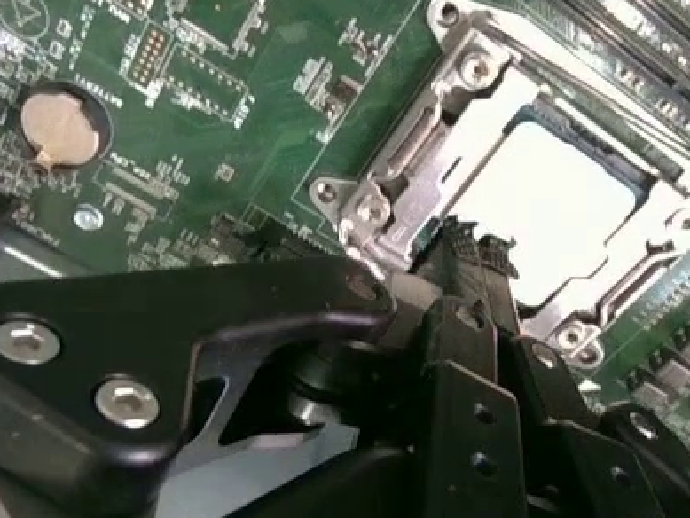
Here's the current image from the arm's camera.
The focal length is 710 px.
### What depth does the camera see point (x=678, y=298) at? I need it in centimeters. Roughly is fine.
20

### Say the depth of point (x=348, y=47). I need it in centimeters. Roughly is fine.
17

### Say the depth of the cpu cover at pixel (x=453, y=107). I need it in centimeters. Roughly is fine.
17

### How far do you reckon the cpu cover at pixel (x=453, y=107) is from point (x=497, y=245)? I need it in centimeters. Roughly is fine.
4

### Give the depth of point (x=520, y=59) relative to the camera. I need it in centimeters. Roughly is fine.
17

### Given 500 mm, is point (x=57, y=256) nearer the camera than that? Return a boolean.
True

